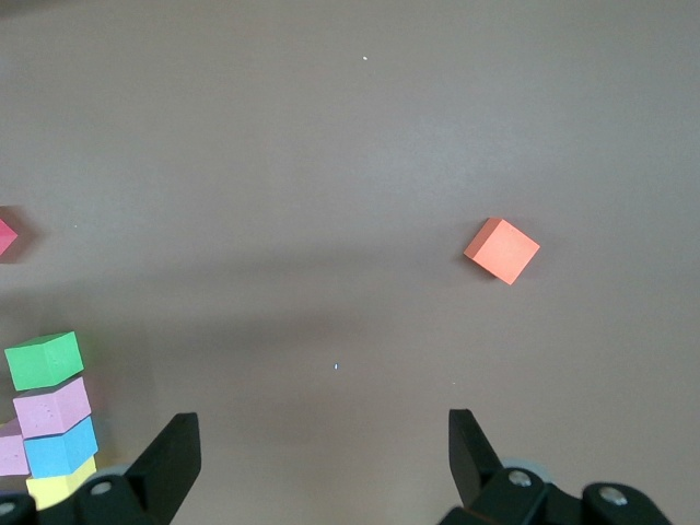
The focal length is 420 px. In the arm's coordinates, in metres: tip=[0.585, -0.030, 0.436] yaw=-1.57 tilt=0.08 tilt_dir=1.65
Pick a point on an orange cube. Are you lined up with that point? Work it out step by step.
Orange cube: pixel (503, 249)
Where the gripper would land: (366, 268)
Offset right in the image ≈ 0.175 m
Offset up in the image ≈ 0.030 m
Image right, in the arm's axes = (cos(yaw), sin(yaw)) = (cos(-1.57), sin(-1.57)) = (0.001, -1.000)
Image up, in the arm's axes = (-sin(yaw), cos(yaw)) = (1.000, 0.001)
Move = offset right × image right + offset up × image up = 0.175 × (0.001, -1.000) + 0.030 × (1.000, 0.001) = (0.030, -0.175) m
New position = tip + move = (0.585, -0.030) + (0.030, -0.175) = (0.615, -0.205) m
Length of the move = √(0.030² + (-0.175)²) = 0.178 m
Lined up (within 0.02 m)? 0.178 ≥ 0.02, so no
